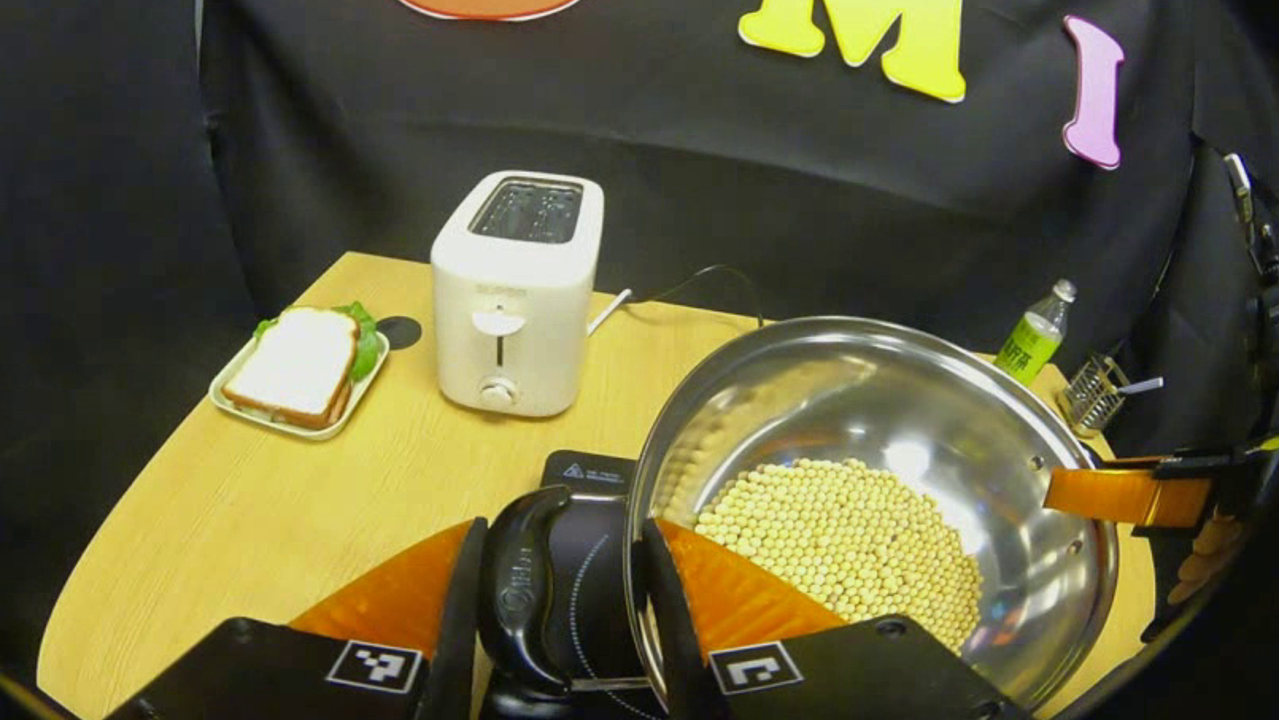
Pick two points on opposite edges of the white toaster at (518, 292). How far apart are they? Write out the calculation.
Physical size ≈ 11.0 cm
Opposite edges: (432, 283), (590, 301)
Size in pixels = √((590 − 432)² + (301 − 283)²) = 159 px
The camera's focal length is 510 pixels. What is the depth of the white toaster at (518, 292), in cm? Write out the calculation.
Distance from the camera = focal length × physical size / size in pixels = 510 × 11.0 / 159 = 35.3 cm
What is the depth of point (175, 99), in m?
0.411
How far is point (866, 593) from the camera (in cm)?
16.8
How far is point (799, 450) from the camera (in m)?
0.225
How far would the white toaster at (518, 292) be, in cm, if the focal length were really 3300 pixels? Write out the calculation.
Distance from the camera = focal length × physical size / size in pixels = 3300 × 11.0 / 159 = 228.3 cm
